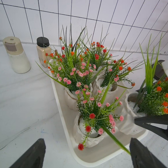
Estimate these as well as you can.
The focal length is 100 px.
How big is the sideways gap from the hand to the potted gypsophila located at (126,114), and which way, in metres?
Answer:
0.096 right
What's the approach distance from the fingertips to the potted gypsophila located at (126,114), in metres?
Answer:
0.118
